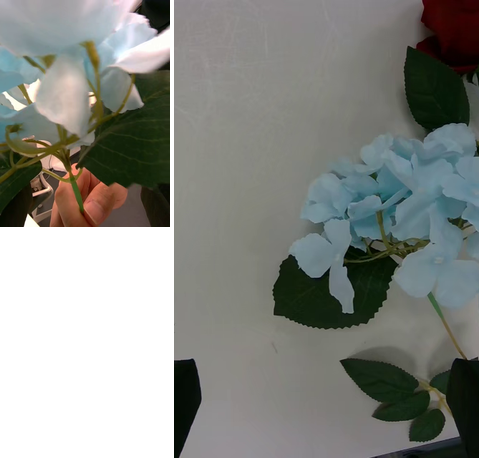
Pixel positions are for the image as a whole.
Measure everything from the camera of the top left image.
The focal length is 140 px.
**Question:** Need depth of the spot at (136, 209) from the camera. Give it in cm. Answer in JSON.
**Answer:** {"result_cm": 137.0}

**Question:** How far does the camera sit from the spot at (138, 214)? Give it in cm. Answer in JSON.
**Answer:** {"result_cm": 131.1}

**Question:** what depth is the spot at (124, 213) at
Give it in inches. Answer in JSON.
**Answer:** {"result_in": 53.2}

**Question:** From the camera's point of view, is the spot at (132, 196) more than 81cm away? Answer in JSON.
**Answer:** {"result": true}

